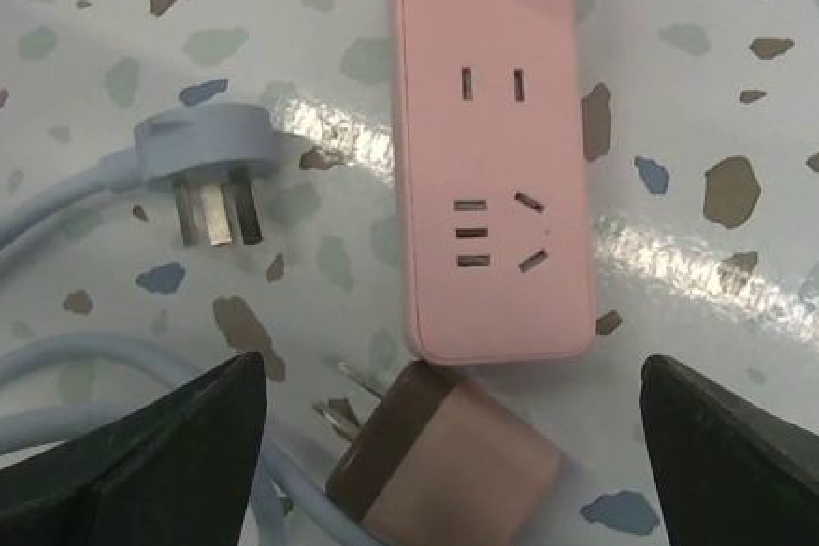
Question: A robot computes the horizontal offset from the plug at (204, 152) to the pink power strip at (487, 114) in image pixels, with x increasing rightward. Is that offset positive or negative?
Answer: positive

Question: Loading items starting from the right side of the image, is the plug loaded before or after the pink power strip?
Answer: after

